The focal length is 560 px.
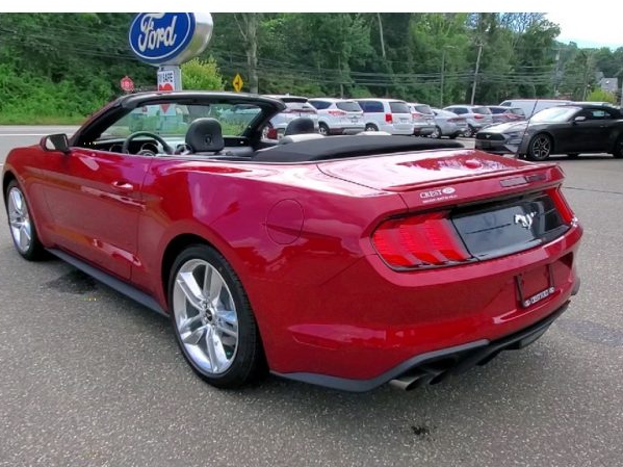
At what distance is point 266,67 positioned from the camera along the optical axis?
5530 centimetres

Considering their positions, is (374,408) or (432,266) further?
(374,408)

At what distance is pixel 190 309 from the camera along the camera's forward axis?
9.35ft

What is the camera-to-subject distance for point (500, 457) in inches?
89.7

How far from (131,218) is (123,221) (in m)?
0.13

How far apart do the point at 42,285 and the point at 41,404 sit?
70.4 inches

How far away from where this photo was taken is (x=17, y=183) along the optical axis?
4.71 metres

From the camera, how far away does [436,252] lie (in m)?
2.19

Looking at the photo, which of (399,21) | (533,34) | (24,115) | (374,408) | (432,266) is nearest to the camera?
(432,266)

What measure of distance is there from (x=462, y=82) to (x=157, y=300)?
73981 mm

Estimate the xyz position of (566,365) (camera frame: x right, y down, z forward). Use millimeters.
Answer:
(1349, 701, 3023)

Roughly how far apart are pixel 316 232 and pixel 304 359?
0.54 m

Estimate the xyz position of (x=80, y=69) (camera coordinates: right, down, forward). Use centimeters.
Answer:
(-1816, -1291, 4402)

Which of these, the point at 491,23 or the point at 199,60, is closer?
the point at 199,60

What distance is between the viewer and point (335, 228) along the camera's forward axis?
2124mm

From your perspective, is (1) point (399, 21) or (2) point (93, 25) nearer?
(2) point (93, 25)

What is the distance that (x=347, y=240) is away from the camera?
210 centimetres

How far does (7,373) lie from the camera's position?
9.29ft

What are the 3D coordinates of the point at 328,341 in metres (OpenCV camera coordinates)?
(0.06, 0.42, 2.20)

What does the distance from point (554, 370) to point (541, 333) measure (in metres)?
0.54

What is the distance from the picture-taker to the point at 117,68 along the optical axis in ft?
151

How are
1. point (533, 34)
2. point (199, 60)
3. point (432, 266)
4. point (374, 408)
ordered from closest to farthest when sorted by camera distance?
point (432, 266)
point (374, 408)
point (199, 60)
point (533, 34)

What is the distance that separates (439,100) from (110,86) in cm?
3947
